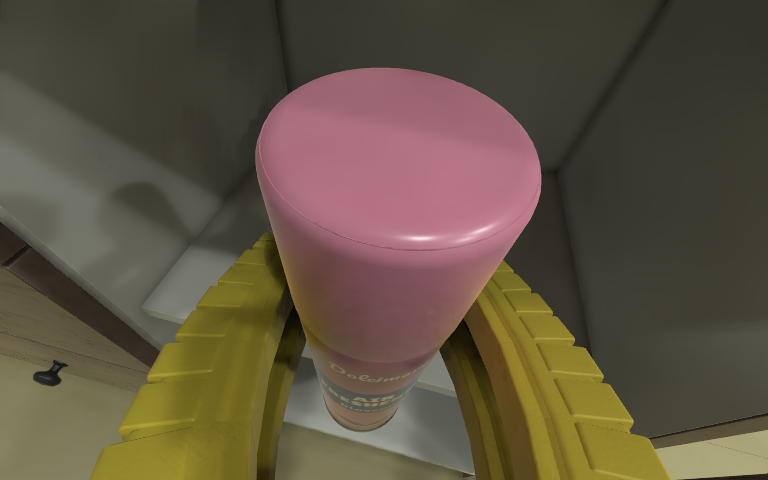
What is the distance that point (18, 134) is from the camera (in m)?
0.185

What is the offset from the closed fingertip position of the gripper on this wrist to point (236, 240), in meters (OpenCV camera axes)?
(-0.162, -0.019, 0.218)

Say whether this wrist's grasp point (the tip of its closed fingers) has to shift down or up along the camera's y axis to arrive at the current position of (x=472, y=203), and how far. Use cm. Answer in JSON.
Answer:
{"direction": "up", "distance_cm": 2.5}

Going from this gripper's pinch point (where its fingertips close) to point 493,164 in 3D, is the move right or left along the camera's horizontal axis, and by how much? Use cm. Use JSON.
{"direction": "right", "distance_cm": 2.4}

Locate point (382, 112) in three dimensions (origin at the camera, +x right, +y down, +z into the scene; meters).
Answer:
(0.000, -0.025, 0.063)

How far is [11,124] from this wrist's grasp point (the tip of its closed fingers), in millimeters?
224

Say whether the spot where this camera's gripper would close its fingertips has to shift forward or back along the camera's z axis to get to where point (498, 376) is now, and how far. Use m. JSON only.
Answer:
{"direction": "back", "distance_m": 0.061}

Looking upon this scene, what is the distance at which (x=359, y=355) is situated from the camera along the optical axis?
8.3cm

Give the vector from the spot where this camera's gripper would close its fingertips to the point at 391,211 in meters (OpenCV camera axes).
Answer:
(0.006, -0.024, -0.097)

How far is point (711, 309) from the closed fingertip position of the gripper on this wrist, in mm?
228

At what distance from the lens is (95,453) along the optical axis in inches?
22.64

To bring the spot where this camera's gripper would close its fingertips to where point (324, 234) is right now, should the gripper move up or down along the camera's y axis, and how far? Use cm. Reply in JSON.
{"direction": "up", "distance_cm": 2.0}

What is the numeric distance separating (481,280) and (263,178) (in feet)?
0.141

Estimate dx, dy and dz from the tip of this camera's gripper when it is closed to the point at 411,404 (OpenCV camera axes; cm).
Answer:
(5.5, 28.3, 44.7)

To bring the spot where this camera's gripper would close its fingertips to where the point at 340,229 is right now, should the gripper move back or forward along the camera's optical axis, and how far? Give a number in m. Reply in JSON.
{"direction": "back", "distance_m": 0.099}

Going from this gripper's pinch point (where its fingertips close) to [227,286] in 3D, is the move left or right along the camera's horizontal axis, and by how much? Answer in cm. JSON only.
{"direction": "left", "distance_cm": 4.3}

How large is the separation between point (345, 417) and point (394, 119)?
6.79 inches

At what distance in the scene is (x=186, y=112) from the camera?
0.306 meters

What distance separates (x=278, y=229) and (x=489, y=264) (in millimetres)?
37

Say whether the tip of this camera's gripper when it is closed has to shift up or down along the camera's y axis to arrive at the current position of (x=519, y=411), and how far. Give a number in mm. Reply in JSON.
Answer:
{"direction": "down", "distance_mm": 18}
